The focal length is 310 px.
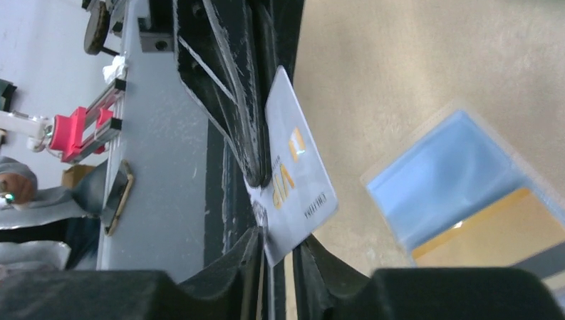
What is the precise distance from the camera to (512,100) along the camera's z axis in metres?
0.209

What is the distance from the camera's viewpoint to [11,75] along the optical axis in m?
2.334

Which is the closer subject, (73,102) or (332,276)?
(332,276)

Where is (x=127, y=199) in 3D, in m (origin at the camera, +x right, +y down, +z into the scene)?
(-0.334, 0.086, 0.663)

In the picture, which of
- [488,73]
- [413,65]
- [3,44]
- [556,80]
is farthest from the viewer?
[3,44]

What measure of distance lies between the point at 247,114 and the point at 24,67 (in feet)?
10.171

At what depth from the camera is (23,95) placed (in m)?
2.361

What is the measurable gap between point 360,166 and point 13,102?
9.725 feet

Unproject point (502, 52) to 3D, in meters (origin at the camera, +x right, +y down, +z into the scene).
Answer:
(0.156, -0.076, 0.218)

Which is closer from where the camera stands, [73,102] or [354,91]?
[354,91]

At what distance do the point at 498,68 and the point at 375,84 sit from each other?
3.82 inches

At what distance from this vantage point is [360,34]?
310 mm

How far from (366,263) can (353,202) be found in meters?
0.054

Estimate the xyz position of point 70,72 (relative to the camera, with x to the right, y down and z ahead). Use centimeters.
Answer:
(-177.4, -73.4, 257.8)

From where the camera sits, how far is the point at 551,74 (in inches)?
7.74

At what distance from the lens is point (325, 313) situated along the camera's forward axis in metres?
0.067

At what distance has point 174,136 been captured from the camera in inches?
21.77

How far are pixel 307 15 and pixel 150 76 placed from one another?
1.498 ft

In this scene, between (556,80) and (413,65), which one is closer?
(556,80)

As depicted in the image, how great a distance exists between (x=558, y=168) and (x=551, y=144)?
0.016m

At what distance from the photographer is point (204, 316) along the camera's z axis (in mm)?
50

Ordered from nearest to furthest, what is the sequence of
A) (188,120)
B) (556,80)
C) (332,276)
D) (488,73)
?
(332,276) → (556,80) → (488,73) → (188,120)

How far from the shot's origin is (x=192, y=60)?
6.16 inches
